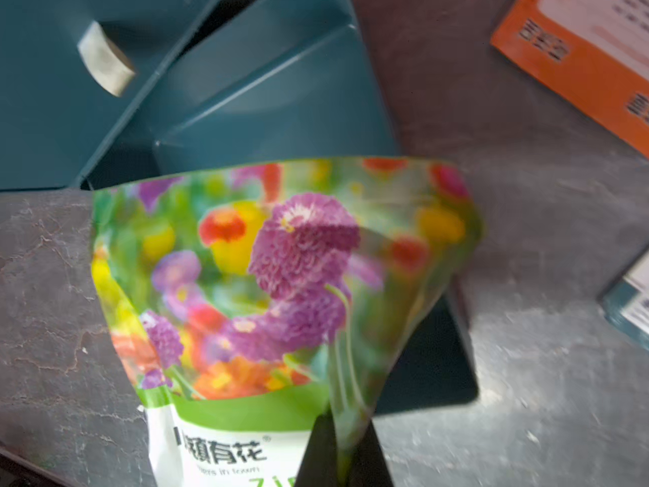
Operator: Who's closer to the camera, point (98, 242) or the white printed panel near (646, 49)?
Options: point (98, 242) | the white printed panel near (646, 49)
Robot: point (98, 242)
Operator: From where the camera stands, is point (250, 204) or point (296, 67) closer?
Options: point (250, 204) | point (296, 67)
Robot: point (250, 204)
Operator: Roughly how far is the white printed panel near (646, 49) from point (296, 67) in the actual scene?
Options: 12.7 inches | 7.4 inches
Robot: 7.4 inches
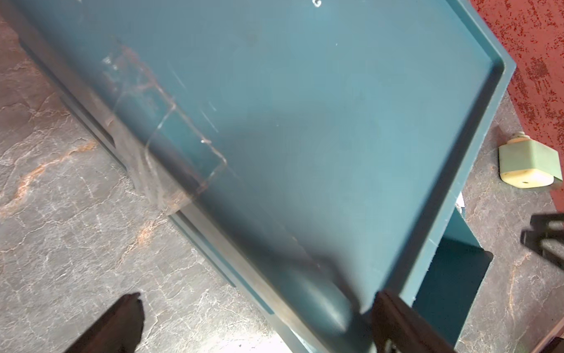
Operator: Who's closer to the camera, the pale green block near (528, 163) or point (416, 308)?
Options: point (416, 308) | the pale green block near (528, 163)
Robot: point (416, 308)
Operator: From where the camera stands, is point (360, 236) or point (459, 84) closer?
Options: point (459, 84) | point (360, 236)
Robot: point (360, 236)
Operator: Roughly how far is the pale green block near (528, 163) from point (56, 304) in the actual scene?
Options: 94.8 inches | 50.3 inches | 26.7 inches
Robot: 26.7 inches
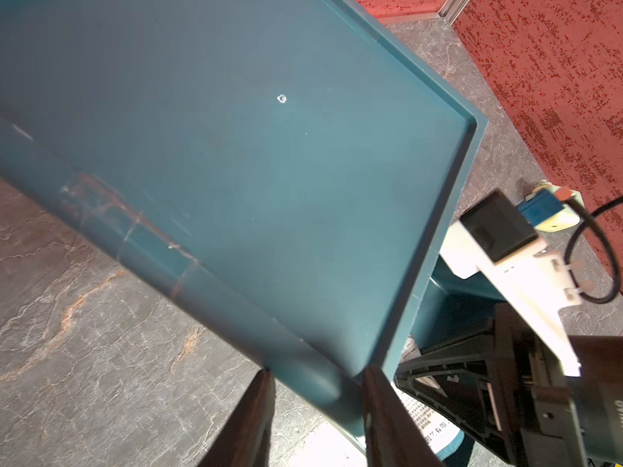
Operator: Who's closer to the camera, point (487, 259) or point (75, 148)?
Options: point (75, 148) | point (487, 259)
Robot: point (75, 148)
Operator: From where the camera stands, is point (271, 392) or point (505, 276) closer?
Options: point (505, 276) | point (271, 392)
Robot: point (271, 392)
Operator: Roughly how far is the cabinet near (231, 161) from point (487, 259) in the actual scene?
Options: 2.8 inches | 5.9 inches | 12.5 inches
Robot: 5.9 inches
